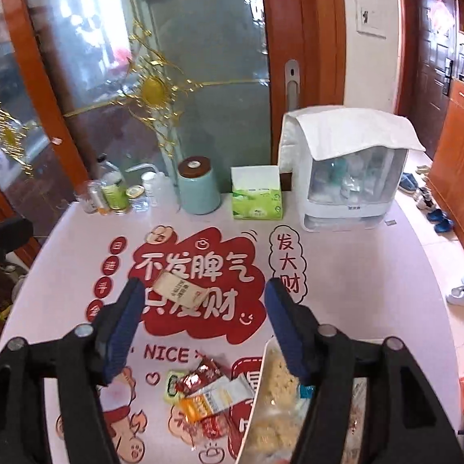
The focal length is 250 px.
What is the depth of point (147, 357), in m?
0.422
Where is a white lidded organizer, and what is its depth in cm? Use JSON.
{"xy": [348, 173], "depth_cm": 45.8}
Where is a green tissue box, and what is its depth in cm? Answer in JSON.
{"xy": [256, 198], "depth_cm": 60.6}
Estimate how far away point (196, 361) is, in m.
0.409
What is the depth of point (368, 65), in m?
0.408
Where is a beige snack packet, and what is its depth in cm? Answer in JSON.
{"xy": [180, 290], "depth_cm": 51.5}
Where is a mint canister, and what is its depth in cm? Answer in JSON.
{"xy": [199, 186], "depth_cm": 61.8}
